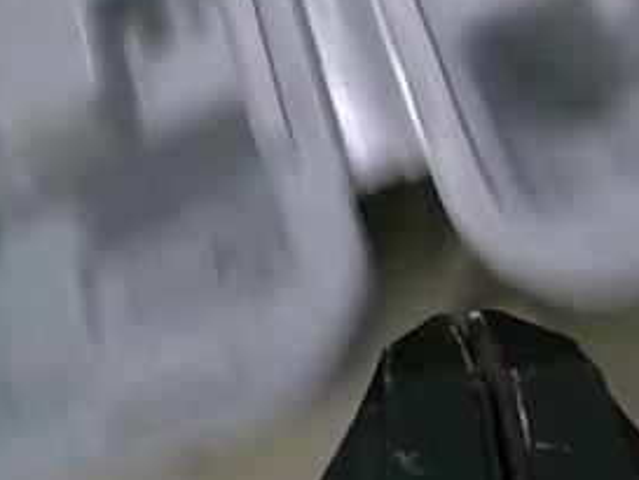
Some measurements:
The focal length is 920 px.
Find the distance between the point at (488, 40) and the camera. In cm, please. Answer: 10 cm or so.
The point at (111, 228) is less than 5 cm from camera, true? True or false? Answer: False.
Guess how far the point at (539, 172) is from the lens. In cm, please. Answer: 9 cm, roughly.
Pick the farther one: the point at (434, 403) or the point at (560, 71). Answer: The point at (560, 71), I'd say.
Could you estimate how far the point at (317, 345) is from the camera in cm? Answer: Depth: 9 cm.
